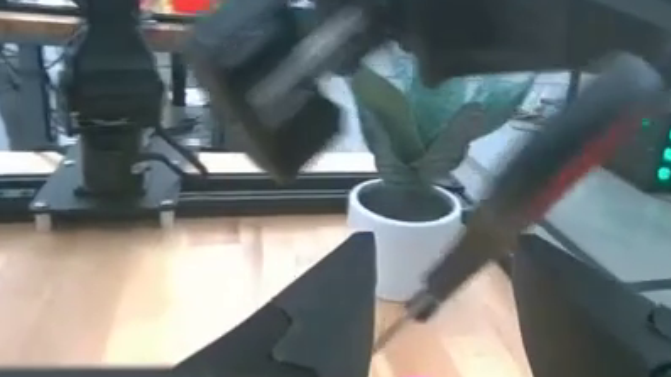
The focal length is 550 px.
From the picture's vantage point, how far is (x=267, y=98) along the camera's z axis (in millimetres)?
149

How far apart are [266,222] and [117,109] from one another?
176 millimetres

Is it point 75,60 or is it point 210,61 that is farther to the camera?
point 75,60

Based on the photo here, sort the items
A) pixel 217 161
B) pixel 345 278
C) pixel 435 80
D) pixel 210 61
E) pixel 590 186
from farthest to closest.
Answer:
pixel 590 186 > pixel 217 161 > pixel 435 80 > pixel 210 61 > pixel 345 278

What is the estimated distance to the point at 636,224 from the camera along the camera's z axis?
8.731 feet

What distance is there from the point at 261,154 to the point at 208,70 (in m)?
0.028

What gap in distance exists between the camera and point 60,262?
49.0 centimetres

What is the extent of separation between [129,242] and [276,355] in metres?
0.498

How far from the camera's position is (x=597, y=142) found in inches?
4.11

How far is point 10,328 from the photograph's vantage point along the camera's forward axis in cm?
41.0

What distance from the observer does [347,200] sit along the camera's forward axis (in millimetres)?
604

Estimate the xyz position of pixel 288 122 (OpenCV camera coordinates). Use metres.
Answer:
(-0.013, -0.019, 0.162)

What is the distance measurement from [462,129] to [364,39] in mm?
259

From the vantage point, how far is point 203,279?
0.477 m

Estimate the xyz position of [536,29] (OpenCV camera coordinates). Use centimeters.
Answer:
(5.5, -4.4, 14.4)

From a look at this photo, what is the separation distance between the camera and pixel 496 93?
412 mm

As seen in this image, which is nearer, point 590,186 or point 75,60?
point 75,60

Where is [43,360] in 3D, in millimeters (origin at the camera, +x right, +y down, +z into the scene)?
(-189, 112, 381)

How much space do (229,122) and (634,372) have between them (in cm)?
11.2

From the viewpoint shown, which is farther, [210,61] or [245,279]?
[245,279]

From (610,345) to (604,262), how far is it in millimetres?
2499

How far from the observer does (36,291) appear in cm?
45.1

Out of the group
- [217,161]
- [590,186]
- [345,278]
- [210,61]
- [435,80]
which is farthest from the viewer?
[590,186]
